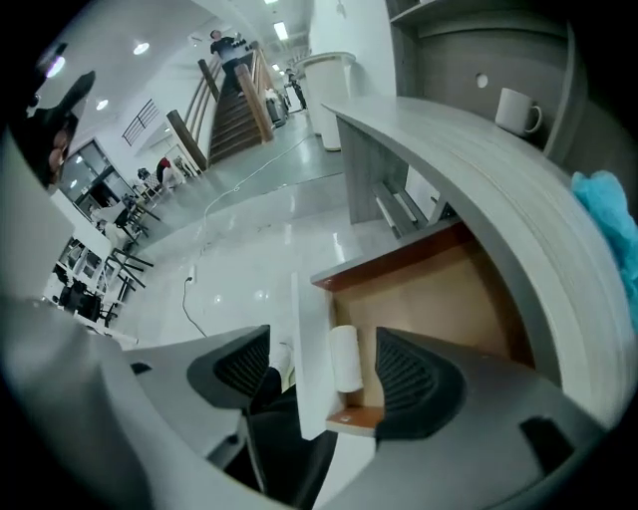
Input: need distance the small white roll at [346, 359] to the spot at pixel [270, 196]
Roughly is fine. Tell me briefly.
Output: Just about 1110 millimetres.
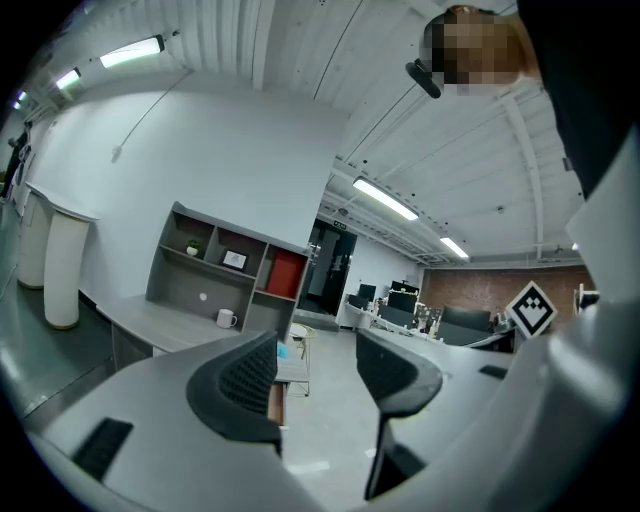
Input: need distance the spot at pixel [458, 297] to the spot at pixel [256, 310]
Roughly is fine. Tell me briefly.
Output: Just about 5671 millimetres.
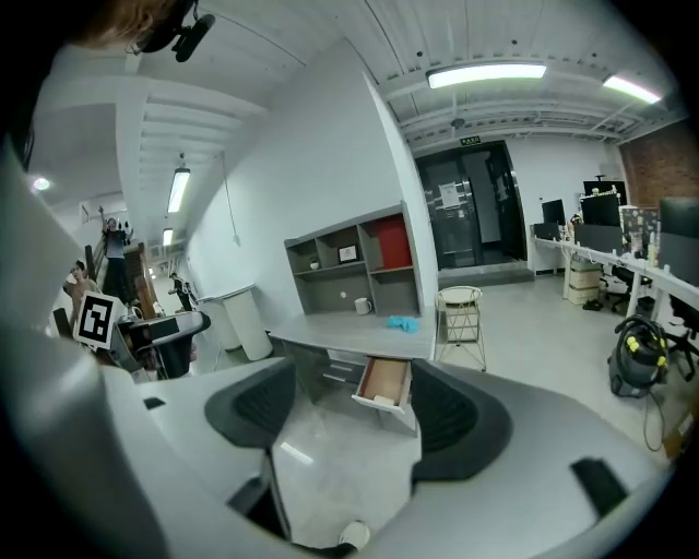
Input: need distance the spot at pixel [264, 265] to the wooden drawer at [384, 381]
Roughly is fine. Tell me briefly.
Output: Just about 1586 millimetres.
